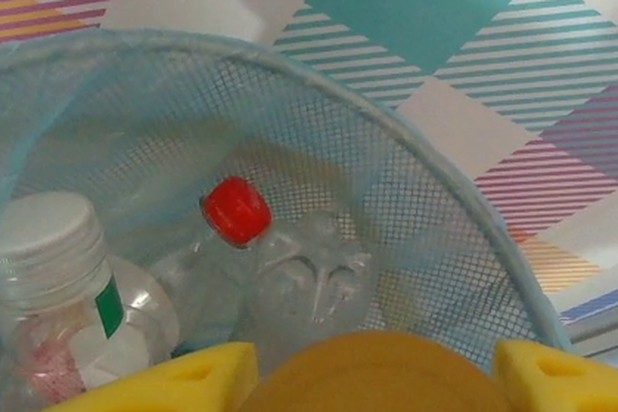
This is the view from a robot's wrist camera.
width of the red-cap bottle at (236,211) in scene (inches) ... 1.1
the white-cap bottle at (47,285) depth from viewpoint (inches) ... 7.6
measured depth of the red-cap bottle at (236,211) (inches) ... 10.5
